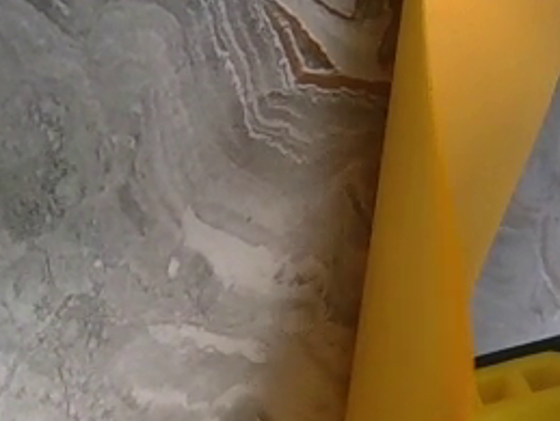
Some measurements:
Prompt: If you measured straight from the sheet at (481, 104) to the surface at (327, 134) with a ruler, what would you get?
Response: about 2.0 in

Prompt: Can you measure the surface at (24, 85) to the surface at (305, 255)?
Response: about 2.7 in

Prompt: What's the depth of the sheet at (481, 104) in this frame?
Response: about 7.1 in

Prompt: distance from camera to the surface at (390, 7)?
Response: about 5.9 in

Prompt: Report the point-to-point distance between the surface at (390, 7) and the surface at (405, 24).
Response: about 0.2 in

